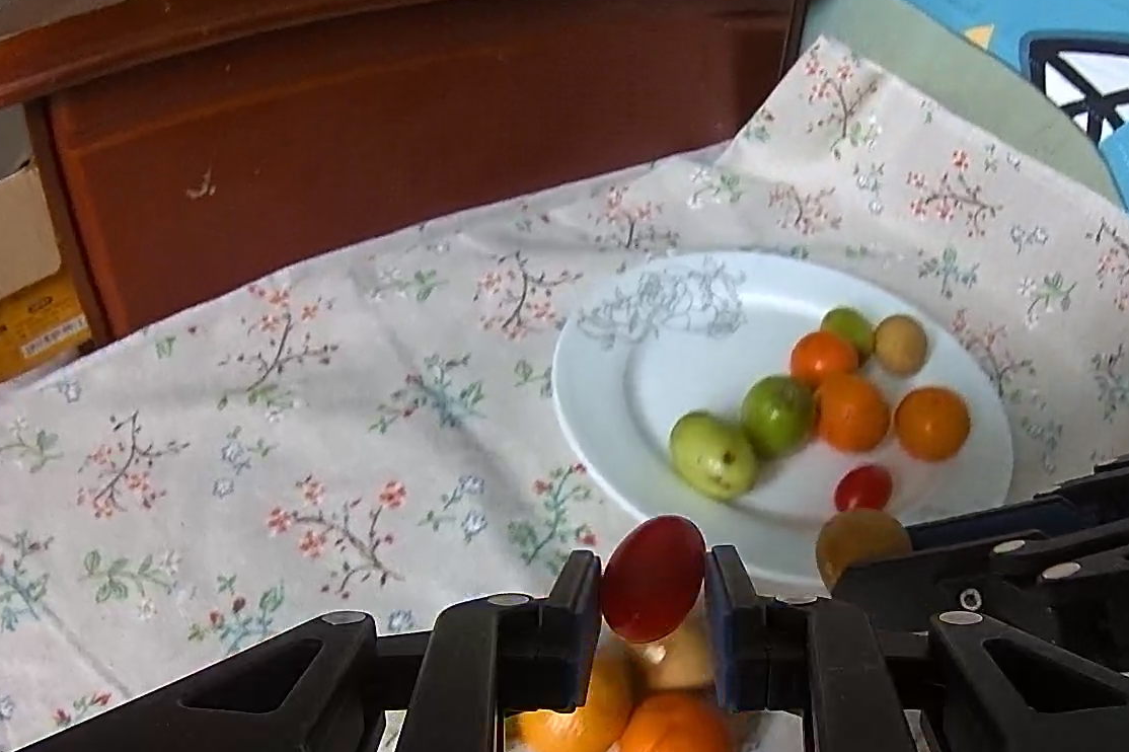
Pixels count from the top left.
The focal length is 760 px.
**Is the green fruit @ (710, 455) thinner than 2 cm across? (Y/N)**
N

**which direction in depth does the red cherry tomato @ (655, 570) travel to get to the green fruit @ (710, 455): farther from the camera or closer to it?**
farther

**Would the tan round fruit @ (902, 341) need to be nudged right or left to be horizontally centred in the image?**
left

**To reach the white round plate @ (677, 336), which way would the tan round fruit @ (902, 341) need to slide across the image, right or left?**
left

**Going by the picture alone, is the tan round fruit @ (902, 341) up or down from the green fruit @ (710, 455)? One word.**
up

**To place the tan round fruit @ (902, 341) at the red cherry tomato @ (655, 570), which direction across the image would it travel, left or right?**
left

